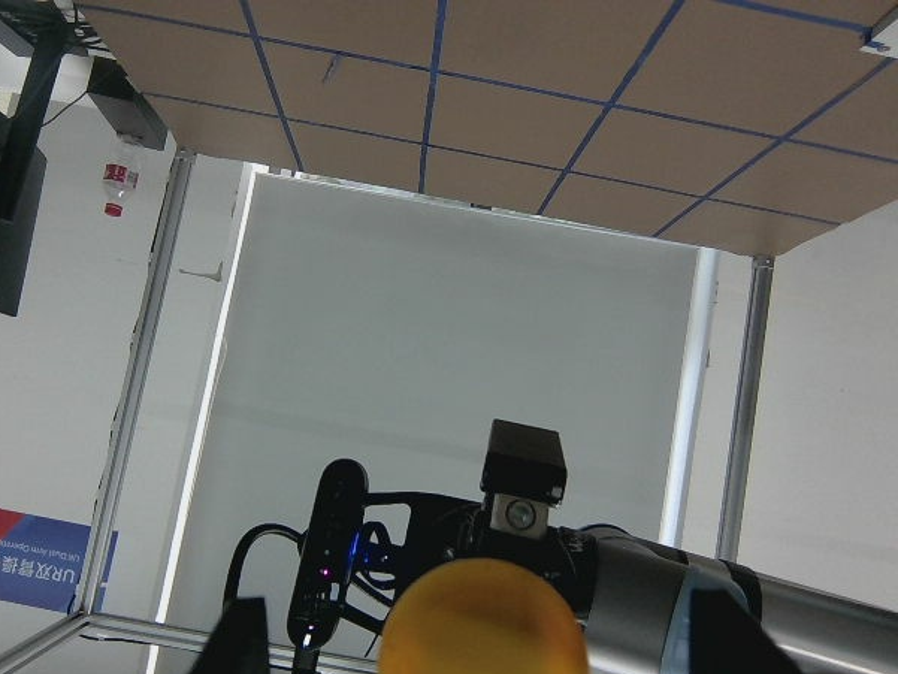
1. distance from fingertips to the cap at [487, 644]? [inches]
1.0 inches
